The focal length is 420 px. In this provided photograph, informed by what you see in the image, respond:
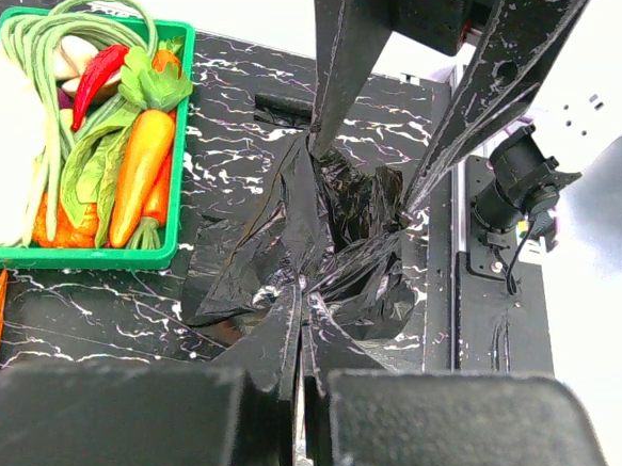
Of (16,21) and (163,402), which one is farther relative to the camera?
(16,21)

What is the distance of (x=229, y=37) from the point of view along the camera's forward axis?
0.69 metres

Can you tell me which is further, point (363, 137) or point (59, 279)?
point (363, 137)

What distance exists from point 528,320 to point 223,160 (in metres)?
0.45

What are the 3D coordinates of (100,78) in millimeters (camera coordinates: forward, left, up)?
(518, 263, 194)

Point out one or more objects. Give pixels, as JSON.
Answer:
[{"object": "glossy black plastic trash bag", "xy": [325, 241]}]

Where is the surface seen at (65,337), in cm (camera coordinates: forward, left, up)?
(42.7, 25.8, -11.0)

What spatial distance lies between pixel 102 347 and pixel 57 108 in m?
0.27

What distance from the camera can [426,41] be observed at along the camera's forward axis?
21.3cm

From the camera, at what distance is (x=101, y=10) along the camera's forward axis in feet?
2.21

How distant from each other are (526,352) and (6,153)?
63.0cm

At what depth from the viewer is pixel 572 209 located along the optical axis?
0.63 meters

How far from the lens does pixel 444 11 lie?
0.18 m

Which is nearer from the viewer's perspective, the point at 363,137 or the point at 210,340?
the point at 210,340

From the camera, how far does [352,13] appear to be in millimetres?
173

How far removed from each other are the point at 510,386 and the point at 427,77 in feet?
2.61

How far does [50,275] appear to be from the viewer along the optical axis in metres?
0.46

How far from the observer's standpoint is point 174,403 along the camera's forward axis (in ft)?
0.12
